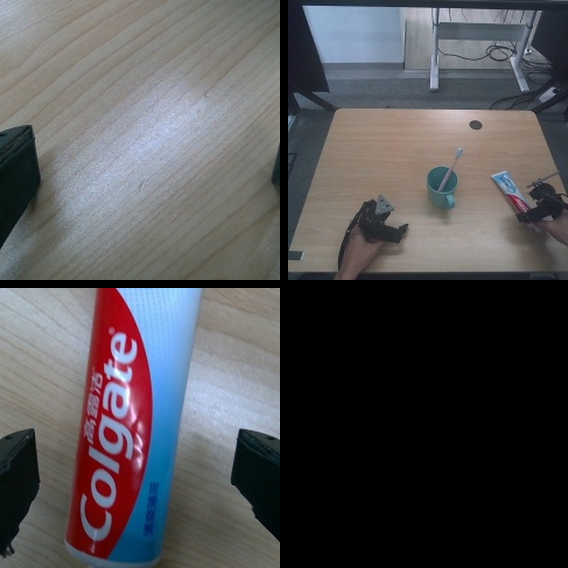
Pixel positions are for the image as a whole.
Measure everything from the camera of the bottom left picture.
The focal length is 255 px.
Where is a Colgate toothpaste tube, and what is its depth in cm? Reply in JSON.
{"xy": [128, 422], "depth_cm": 8.7}
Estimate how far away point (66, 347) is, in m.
0.122
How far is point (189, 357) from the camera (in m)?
0.098
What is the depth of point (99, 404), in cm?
9.0
